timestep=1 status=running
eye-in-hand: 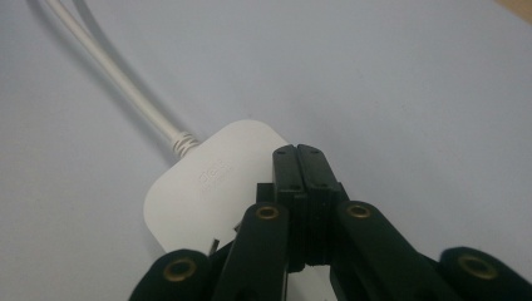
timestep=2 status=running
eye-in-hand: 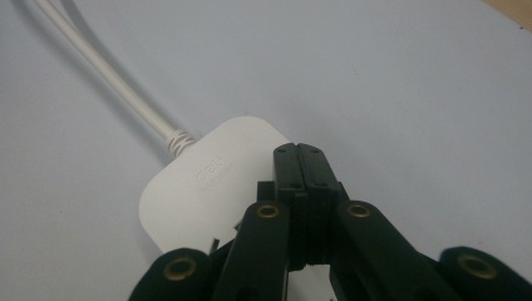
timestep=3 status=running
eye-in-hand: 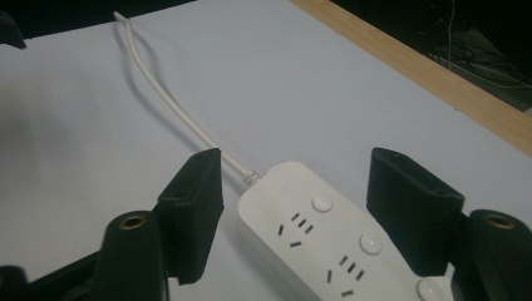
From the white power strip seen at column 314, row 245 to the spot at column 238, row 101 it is 18.7 cm.
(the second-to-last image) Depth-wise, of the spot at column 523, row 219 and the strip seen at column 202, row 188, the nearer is the strip seen at column 202, row 188.
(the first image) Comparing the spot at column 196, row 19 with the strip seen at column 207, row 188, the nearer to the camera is the strip seen at column 207, row 188.
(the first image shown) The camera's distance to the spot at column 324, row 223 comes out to 7.6 cm.
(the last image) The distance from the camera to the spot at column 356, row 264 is 17.3 cm.
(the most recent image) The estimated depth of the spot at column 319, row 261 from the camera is 17.3 cm.
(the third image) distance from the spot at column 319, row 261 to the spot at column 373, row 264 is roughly 3.5 cm
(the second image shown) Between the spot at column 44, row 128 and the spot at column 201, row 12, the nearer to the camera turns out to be the spot at column 44, row 128.
